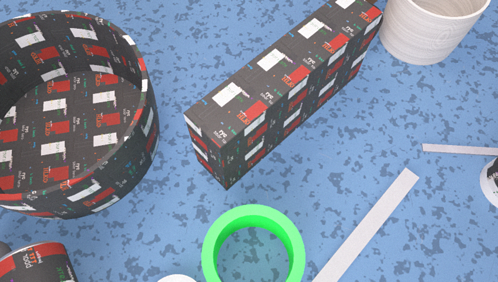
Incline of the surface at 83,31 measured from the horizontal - 88°
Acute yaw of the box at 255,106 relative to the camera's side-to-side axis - 44°
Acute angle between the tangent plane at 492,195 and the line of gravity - 0°
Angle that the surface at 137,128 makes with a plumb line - 0°
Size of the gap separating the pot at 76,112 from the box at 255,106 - 43 mm
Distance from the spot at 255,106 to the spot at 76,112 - 250 mm
